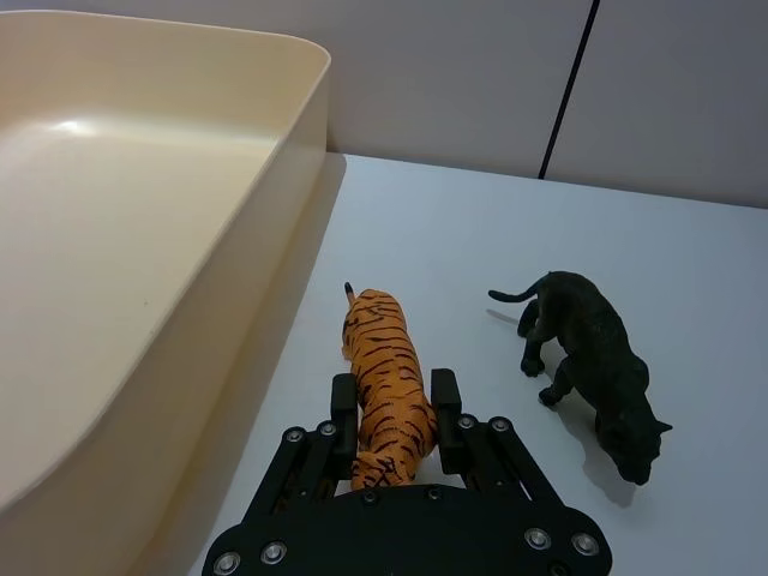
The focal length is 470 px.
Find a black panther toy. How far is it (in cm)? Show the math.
Location: (591, 364)
Edge pixels: (536, 281), (646, 481)
Apparent size = sqrt((646 - 536)**2 + (481 - 281)**2) = 228 px
Physical size ~ 8.8 cm
Depth = focal length * physical size / apparent size = 470 * 8.8 / 228 = 18.1 cm
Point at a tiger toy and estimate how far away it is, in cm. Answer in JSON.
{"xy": [382, 361], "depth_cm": 16.9}
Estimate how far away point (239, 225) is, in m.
0.176
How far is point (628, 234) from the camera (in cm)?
32.3
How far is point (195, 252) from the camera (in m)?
0.275
